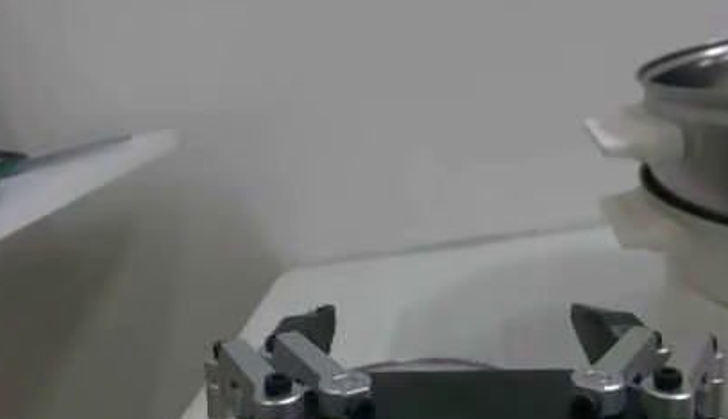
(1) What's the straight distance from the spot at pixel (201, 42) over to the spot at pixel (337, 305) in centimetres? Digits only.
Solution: 34.6
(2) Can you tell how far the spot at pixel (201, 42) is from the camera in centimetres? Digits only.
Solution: 70.4
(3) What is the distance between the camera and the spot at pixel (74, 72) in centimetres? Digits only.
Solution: 74.3
